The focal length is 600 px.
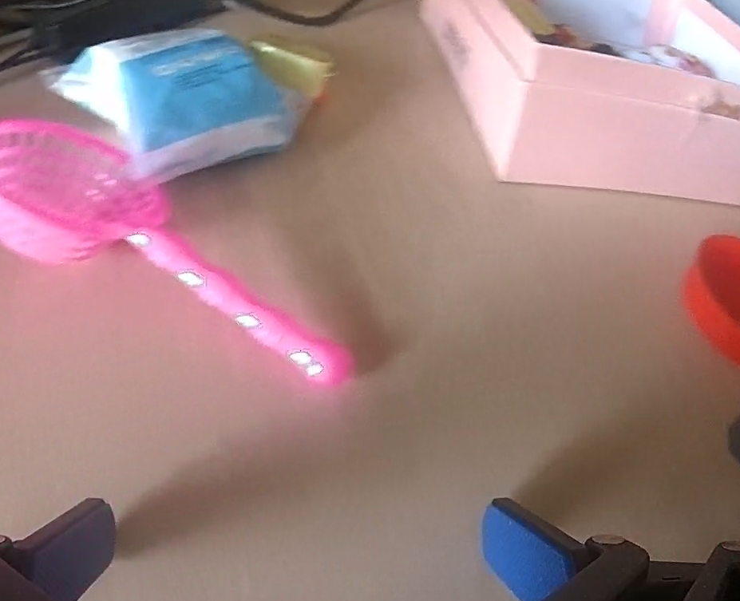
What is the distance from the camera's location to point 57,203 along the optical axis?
7.69 inches

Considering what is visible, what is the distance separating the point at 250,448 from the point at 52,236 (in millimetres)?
100

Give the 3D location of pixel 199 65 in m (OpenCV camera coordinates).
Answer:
(-0.067, -0.099, 0.230)

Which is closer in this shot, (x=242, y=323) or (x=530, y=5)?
(x=242, y=323)

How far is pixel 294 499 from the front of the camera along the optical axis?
0.15 m

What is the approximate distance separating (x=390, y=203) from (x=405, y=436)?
10.4cm

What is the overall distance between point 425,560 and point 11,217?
0.17m

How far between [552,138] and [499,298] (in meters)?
0.08

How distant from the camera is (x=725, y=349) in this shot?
0.20 m

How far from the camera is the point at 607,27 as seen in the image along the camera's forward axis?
381 millimetres

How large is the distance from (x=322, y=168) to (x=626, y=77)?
0.445 feet

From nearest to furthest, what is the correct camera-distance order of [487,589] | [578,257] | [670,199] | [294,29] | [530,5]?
[487,589] → [578,257] → [670,199] → [530,5] → [294,29]

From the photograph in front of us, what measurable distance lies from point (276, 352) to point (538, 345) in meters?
0.09

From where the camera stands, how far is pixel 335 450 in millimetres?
166

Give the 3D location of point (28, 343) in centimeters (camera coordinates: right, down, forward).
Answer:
(-11.5, 1.3, 18.0)

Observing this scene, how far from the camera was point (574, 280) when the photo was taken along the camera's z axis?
0.22 metres

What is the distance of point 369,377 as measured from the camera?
0.603 ft

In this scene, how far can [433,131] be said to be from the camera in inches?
11.10

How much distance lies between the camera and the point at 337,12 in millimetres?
368

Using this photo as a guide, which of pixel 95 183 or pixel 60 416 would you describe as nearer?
pixel 60 416

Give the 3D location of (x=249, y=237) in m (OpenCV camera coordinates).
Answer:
(-0.045, -0.024, 0.221)

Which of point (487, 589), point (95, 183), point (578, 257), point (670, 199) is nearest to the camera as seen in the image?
point (487, 589)
